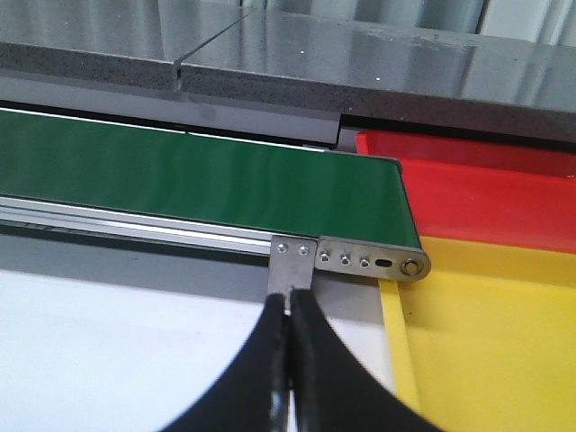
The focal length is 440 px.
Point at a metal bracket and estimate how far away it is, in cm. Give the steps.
Position in the image: (292, 254)
Edge pixels: (269, 266), (312, 271)
Size in the image = √((312 − 269)² + (271 − 266)²) = 43 px
True size ≈ 3.2 cm
Distance from the camera = focal length × true size ÷ size in the image = 440 × 3.2 ÷ 43 = 32.7 cm
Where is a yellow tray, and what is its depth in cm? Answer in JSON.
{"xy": [482, 330], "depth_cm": 34.5}
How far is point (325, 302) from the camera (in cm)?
36.0
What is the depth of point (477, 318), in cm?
35.6
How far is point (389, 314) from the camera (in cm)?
31.7
